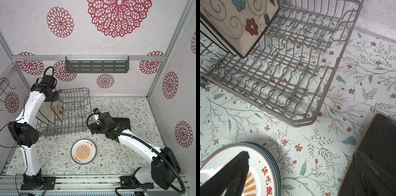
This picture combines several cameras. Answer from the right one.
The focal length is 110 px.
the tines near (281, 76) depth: 335 mm
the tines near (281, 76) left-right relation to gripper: left
